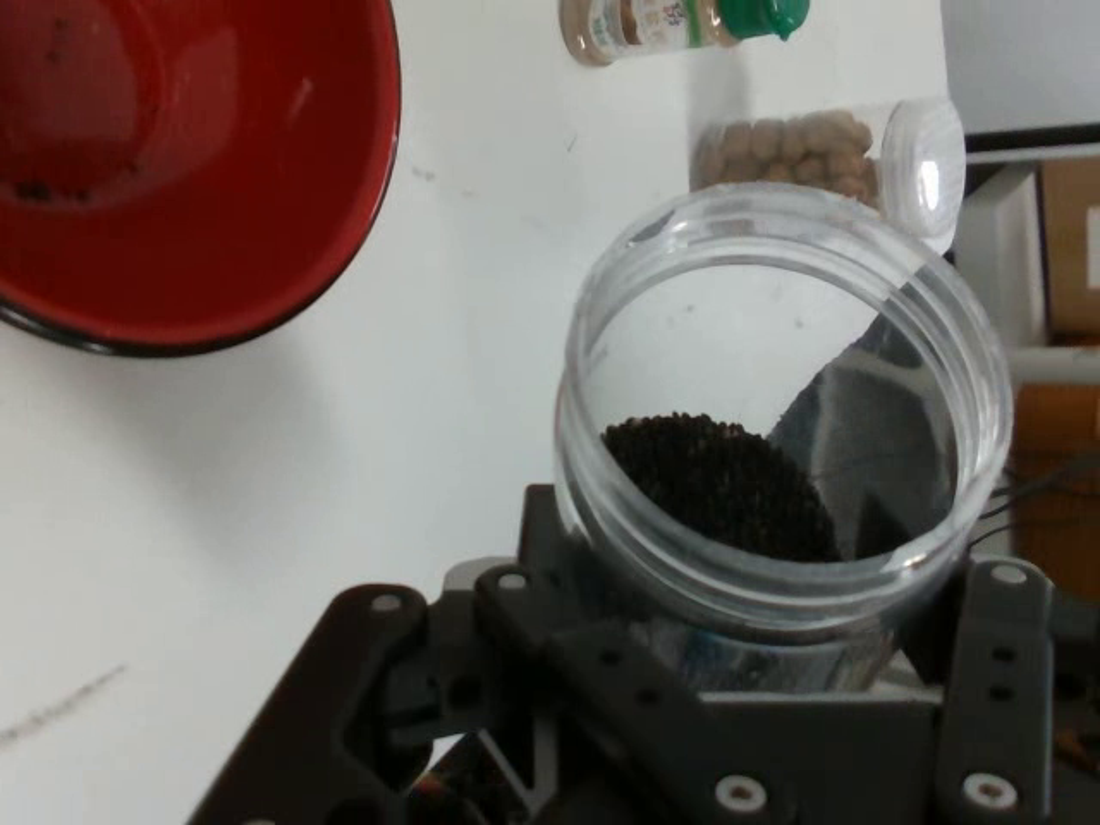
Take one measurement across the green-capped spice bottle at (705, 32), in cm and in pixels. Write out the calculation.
Real size ≈ 10.1 cm
Edges: (562, 32), (793, 32)
Apparent size = 793 − 562 = 231 px
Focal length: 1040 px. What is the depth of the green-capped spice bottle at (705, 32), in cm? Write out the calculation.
Distance = focal length × real size ÷ apparent size = 1040 × 10.1 ÷ 231 = 45.5 cm
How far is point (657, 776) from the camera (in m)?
0.10
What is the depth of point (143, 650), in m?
0.32
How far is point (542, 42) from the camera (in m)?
0.44
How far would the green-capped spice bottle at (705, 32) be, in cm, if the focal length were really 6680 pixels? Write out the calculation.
Distance = focal length × real size ÷ apparent size = 6680 × 10.1 ÷ 231 = 292.1 cm
